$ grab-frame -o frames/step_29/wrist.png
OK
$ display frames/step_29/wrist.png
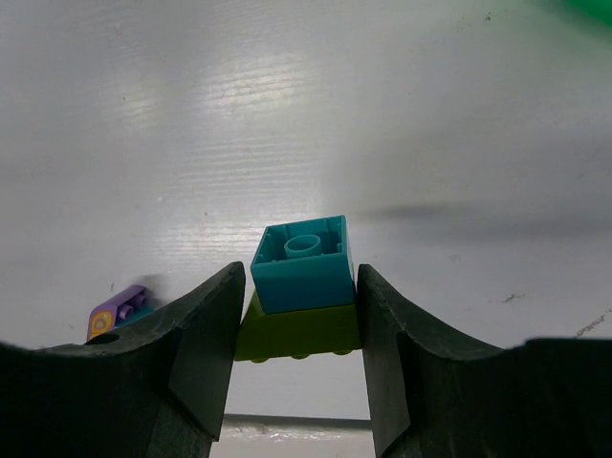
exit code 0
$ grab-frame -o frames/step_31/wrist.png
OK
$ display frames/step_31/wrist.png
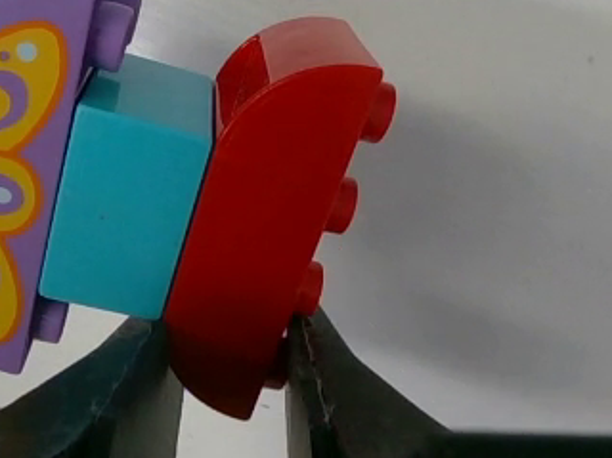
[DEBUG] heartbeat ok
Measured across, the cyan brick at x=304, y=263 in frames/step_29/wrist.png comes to 3.4 centimeters.
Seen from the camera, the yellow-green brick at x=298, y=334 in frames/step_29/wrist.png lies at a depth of 13.4 centimeters.
